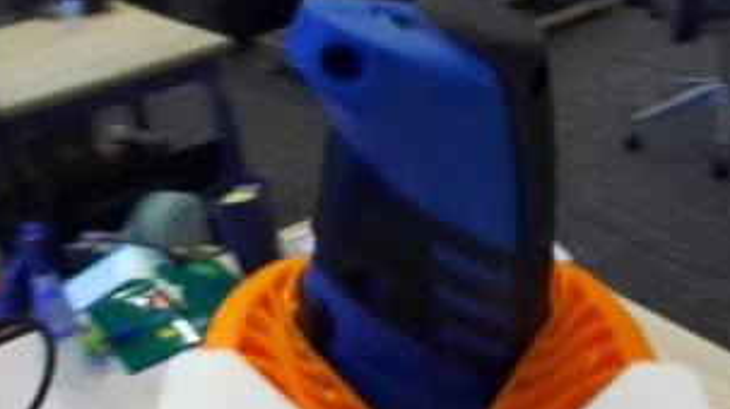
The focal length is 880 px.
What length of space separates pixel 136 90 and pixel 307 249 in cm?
143.3

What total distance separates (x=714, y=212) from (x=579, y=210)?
0.41 meters

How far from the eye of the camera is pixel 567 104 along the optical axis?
11.802 feet

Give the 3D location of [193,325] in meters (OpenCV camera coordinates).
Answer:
(-0.177, 0.127, 0.929)

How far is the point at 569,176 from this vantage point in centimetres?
299.3

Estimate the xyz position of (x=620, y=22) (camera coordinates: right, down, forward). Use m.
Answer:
(1.310, -0.934, 4.476)

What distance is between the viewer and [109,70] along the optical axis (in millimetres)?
2266

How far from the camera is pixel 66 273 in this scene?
1178 millimetres

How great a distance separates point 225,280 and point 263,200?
0.354 feet

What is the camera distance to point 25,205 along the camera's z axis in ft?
7.60

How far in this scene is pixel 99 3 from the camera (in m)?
2.94

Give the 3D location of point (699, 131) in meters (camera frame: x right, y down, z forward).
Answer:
(1.217, -0.267, 3.150)

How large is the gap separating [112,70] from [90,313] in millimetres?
1405

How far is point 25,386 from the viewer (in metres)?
0.89

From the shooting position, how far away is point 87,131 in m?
2.66

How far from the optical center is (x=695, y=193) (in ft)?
9.00

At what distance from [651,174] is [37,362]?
2390 mm
